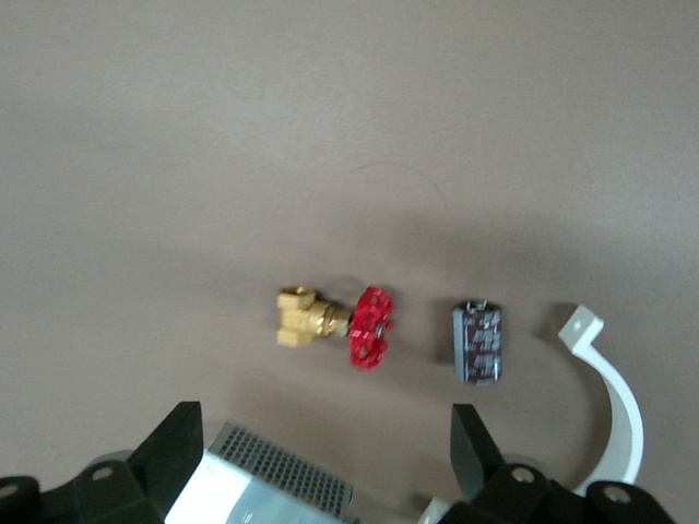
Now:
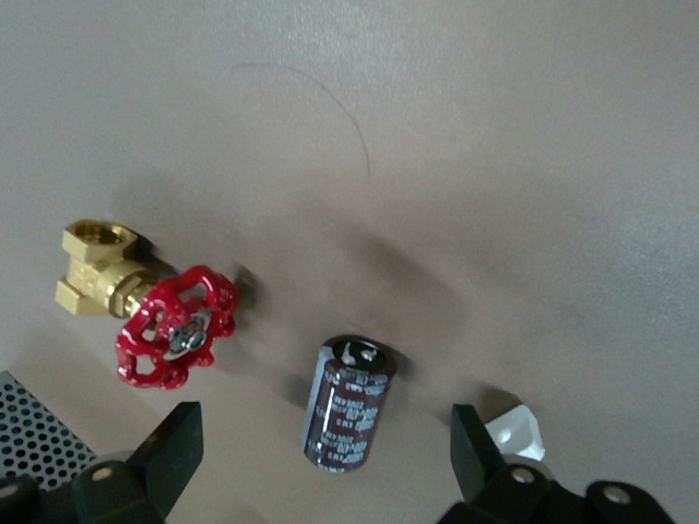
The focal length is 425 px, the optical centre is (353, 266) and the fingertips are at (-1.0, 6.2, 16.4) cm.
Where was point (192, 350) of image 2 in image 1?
[379, 339]
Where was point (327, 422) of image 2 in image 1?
[474, 351]
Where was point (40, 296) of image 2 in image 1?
[247, 356]
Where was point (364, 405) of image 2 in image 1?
[492, 332]
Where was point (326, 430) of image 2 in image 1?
[475, 356]
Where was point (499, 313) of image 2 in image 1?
[545, 257]
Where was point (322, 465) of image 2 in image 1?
[480, 381]
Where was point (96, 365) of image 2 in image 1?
[296, 389]
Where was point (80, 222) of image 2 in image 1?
[282, 288]
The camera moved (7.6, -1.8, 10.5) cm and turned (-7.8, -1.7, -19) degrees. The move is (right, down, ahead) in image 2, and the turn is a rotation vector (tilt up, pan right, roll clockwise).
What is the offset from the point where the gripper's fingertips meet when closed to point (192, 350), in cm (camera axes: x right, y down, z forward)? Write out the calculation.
In image 1: (379, 339)
Lens distortion: small
Without the rotation = (379, 339) rotated by (7.8, 1.7, 19) degrees = (376, 288)
Parallax in x = 376 - 192 = 184 px
Pixels from centre = 376 - 353 = 23 px
Depth = (focal length · move right - pixels from centre · move ahead) / parallax = (425 · 7.6 - 23 · 10.5) / 184 = (3230 - 241.5) / 184 = 2988.5 / 184 = 16.2 cm
Right of the camera = (x - centre x) · depth / focal length = (192 - 353) · 16.2 / 425 = -6.1 cm
Down from the camera = (y - centre y) · depth / focal length = (350 - 266) · 16.2 / 425 = 3.2 cm
From the fingertips = (right, down, depth) - fingertips = (-6.1, 3.2, 16.2) - (-1.0, 6.2, 16.4) = (-5.1, -3.0, -0.2) cm
Would closing now pinch that exact spot? no
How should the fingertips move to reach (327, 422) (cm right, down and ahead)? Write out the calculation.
In image 1: (474, 351)
Lens distortion: small
Without the rotation = (474, 351) rotated by (7.8, 1.7, 19) degrees = (460, 330)
Parallax in x = 460 - 327 = 133 px
Pixels from centre = 460 - 353 = 107 px
Depth = (focal length · move right - pixels from centre · move ahead) / parallax = (425 · 7.6 - 107 · 10.5) / 133 = (3230 - 1123.5) / 133 = 2106.5 / 133 = 15.8 cm
Right of the camera = (x - centre x) · depth / focal length = (327 - 353) · 15.8 / 425 = -1.0 cm
Down from the camera = (y - centre y) · depth / focal length = (422 - 266) · 15.8 / 425 = 5.8 cm
From the fingertips = (right, down, depth) - fingertips = (-1.0, 5.8, 15.8) - (-1.0, 6.2, 16.4) = (0.0, -0.4, -0.6) cm
Would closing now pinch that exact spot? yes
